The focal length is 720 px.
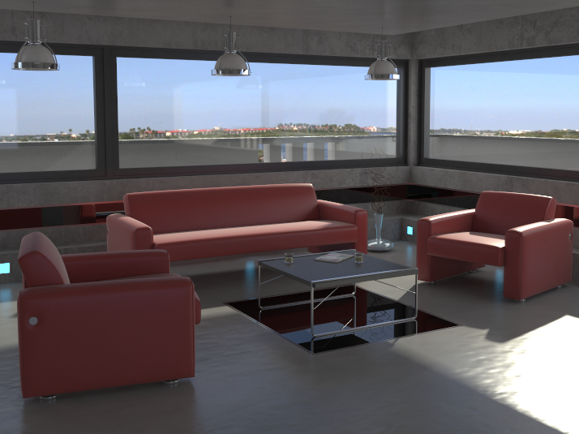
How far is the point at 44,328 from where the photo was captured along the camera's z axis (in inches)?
169

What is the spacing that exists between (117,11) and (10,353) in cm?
318

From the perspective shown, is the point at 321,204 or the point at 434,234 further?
the point at 321,204

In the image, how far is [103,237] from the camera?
8.15 meters

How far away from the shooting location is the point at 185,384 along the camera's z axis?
463 cm

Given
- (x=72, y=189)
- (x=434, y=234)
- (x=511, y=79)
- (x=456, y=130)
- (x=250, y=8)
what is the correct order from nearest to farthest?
(x=250, y=8)
(x=434, y=234)
(x=72, y=189)
(x=511, y=79)
(x=456, y=130)

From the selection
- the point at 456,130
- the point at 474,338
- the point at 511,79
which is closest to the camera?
the point at 474,338

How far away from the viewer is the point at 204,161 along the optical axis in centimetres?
877

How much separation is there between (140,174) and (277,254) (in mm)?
1890

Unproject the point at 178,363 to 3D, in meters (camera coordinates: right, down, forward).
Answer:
(-0.69, 0.92, 4.59)

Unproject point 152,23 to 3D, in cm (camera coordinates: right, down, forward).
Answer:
(-156, -219, 809)

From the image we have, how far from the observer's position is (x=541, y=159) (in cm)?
824

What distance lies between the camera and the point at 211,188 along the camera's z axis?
792cm

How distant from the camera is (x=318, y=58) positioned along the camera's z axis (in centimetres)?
926

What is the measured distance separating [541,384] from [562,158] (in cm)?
409

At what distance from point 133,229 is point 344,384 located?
2.89 metres

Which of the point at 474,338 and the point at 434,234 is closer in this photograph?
the point at 474,338

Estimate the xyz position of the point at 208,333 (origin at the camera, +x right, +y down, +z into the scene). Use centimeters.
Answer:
(-64, 90, 569)

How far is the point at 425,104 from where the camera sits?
993 cm

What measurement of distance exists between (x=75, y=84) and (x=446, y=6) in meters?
4.15

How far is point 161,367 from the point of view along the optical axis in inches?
179

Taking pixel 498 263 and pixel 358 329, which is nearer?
pixel 358 329

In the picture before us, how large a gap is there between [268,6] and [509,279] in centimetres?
325
